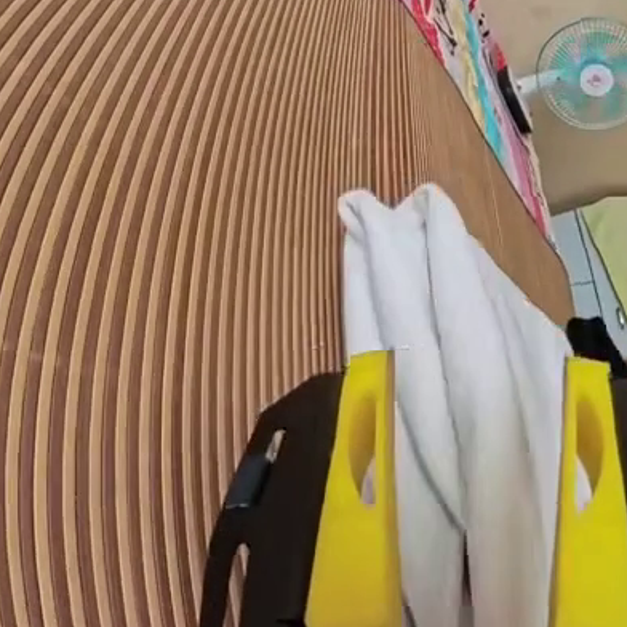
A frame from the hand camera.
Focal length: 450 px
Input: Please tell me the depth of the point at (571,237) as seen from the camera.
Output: 7.2 feet
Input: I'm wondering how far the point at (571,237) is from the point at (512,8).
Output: 4.4 feet
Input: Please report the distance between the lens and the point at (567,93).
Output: 4.3 feet
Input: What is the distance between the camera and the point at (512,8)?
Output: 4.4 feet
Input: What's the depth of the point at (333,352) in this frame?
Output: 0.9 feet
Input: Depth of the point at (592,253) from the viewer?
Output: 6.9 feet
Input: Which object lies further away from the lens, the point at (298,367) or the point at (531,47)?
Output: the point at (531,47)
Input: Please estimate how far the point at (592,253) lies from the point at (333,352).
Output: 7.7 feet
